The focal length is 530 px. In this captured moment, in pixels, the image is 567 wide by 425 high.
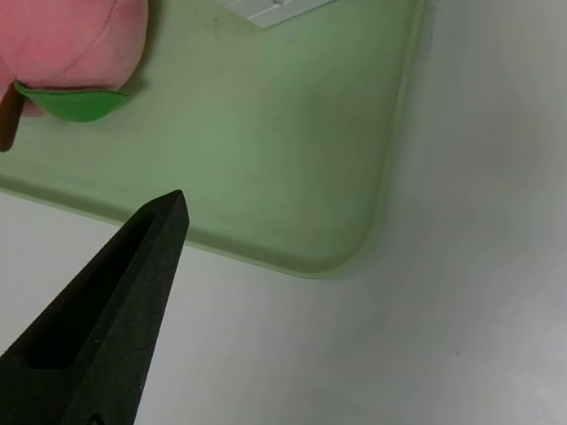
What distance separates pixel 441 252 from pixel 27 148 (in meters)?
0.254

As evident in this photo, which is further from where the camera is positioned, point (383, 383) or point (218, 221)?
point (218, 221)

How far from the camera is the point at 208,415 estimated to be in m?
0.295

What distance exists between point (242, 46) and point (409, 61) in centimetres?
8.7

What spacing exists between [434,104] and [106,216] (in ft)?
0.633

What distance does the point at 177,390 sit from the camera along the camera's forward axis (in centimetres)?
30.3

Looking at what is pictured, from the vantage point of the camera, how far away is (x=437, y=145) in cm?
23.6

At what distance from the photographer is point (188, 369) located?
0.299 meters

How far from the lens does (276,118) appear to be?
268mm

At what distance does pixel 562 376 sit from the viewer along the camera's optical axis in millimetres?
217

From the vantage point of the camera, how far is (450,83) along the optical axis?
0.233 meters

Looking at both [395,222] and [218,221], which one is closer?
[395,222]

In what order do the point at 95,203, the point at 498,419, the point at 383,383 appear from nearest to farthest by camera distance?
1. the point at 498,419
2. the point at 383,383
3. the point at 95,203

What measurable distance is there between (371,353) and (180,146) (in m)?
0.147

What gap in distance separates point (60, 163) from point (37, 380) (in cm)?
27.7

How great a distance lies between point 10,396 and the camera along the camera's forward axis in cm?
7.1

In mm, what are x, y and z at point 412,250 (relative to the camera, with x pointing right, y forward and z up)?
(61, 243, -18)

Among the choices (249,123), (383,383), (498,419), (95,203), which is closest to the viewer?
(498,419)

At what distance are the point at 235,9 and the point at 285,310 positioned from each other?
14.5cm

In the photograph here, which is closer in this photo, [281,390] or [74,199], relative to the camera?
[281,390]

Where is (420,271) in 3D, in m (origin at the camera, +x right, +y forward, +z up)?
(0.064, 0.242, -0.028)

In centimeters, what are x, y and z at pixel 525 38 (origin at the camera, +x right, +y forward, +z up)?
(10.4, 21.9, 7.5)

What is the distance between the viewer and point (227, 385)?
0.289 metres
